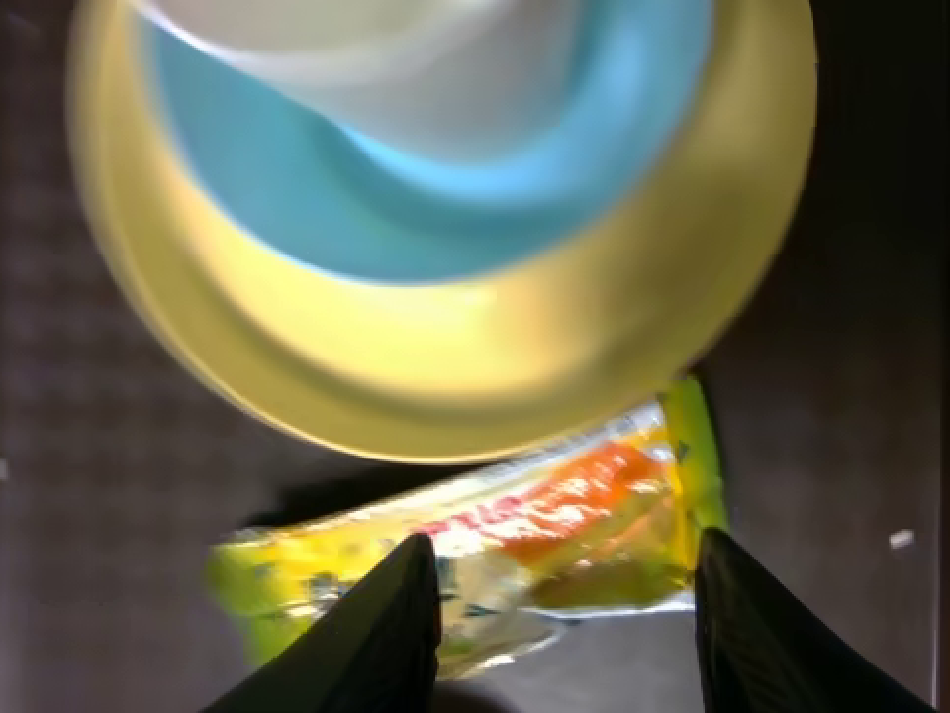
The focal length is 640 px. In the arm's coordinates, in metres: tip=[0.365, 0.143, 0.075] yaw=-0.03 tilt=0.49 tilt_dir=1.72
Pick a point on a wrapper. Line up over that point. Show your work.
Wrapper: pixel (523, 519)
Spot straight below the gripper: (580, 506)
Error right in the image ≈ -0.015 m
Error up in the image ≈ -0.004 m
Image right, in the arm's axes = (cos(yaw), sin(yaw)) = (cos(-0.03), sin(-0.03)) = (1.000, -0.030)
Image up, in the arm's axes = (-sin(yaw), cos(yaw)) = (0.030, 1.000)
Move = error right × image right + error up × image up = -0.015 × (1.000, -0.030) + (-0.004) × (0.030, 1.000) = (-0.015, -0.004) m
New position = tip + move = (0.365, 0.143) + (-0.015, -0.004) = (0.350, 0.139) m
Length of the move = √((-0.015)² + (-0.004)²) = 0.016 m
Lined up before moving (within 0.02 m)? 0.016 < 0.02, so yes
